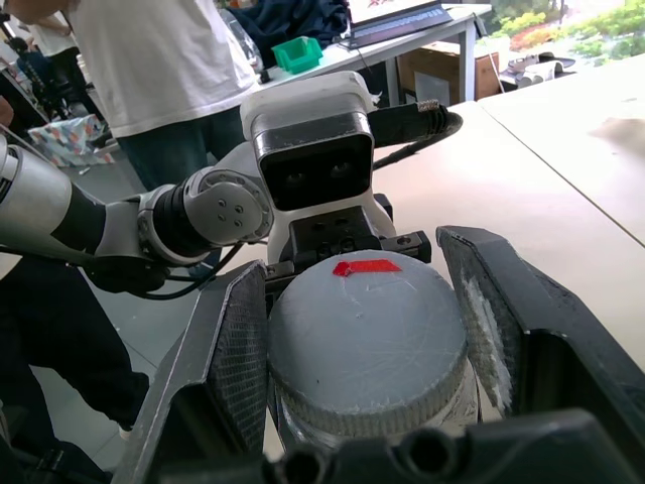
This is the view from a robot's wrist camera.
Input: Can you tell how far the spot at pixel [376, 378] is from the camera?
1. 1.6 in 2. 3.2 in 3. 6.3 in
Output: 2.
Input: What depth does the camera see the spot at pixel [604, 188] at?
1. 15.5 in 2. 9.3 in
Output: 1.
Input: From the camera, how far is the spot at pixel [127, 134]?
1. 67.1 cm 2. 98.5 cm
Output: 2.
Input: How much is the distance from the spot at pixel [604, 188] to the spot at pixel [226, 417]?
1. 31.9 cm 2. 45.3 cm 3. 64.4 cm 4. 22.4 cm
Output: 2.
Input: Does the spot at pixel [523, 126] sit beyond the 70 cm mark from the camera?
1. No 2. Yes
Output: 1.
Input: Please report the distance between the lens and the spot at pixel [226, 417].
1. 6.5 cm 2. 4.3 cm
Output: 1.
